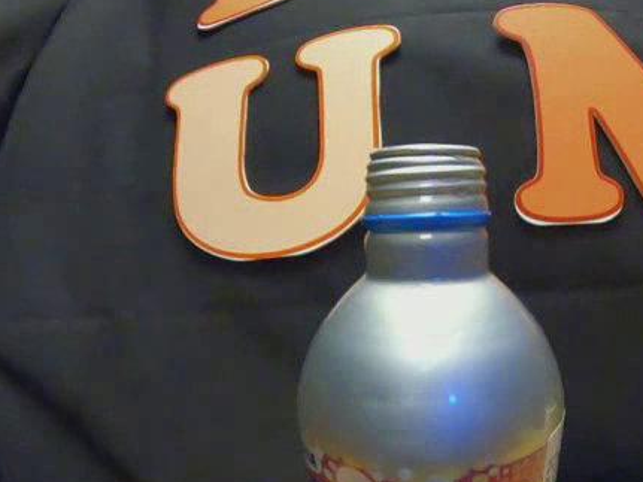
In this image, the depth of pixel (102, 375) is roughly 54.0 cm.
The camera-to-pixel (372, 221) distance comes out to 9.3 cm.
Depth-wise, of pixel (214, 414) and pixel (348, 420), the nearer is pixel (348, 420).
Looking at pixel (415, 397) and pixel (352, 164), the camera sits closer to pixel (415, 397).
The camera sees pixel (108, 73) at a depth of 66.8 cm.
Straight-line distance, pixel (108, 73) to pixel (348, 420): 76.5 cm.
